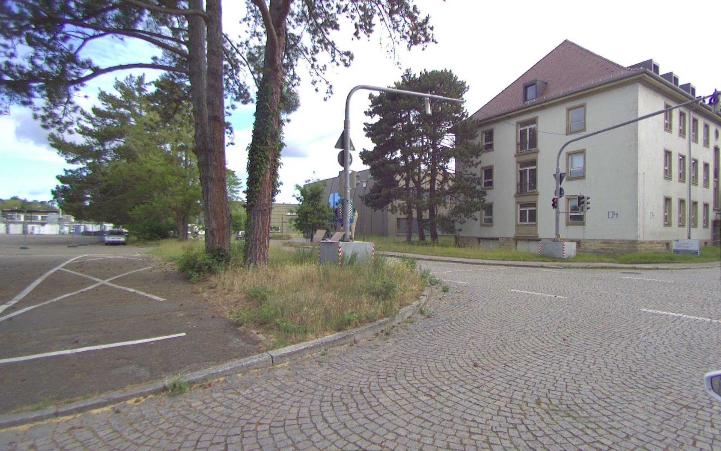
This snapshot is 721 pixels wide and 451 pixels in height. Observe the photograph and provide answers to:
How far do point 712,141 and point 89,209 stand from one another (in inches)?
2420

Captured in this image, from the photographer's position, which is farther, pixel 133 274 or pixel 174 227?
pixel 174 227

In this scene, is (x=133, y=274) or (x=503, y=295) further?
(x=133, y=274)

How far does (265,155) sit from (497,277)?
26.2ft

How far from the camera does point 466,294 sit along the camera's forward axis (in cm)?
876

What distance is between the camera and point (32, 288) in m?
8.06

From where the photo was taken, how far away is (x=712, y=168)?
35.6 m

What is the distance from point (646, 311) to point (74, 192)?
4778 centimetres

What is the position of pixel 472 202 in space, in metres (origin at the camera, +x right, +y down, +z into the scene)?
(9.48, -2.14, 32.00)

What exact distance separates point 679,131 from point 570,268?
83.1ft

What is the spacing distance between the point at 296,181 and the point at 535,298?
113ft

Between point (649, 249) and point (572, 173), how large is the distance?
7.97 m

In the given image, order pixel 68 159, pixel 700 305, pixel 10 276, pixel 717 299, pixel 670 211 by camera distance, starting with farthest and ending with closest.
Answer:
1. pixel 68 159
2. pixel 670 211
3. pixel 10 276
4. pixel 717 299
5. pixel 700 305

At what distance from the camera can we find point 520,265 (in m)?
15.7

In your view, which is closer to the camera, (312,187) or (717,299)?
(717,299)

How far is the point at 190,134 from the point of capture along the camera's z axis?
10.9m

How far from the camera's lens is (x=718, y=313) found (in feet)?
22.6

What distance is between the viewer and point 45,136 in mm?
37432

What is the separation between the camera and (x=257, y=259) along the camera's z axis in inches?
411

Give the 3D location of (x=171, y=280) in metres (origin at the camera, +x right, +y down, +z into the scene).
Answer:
(-4.76, 1.26, 9.18)

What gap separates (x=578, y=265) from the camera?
17143mm

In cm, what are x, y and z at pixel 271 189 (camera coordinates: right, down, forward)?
(-266, -108, 1071)

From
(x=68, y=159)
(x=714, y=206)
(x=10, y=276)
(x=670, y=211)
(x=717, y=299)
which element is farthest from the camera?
(x=68, y=159)
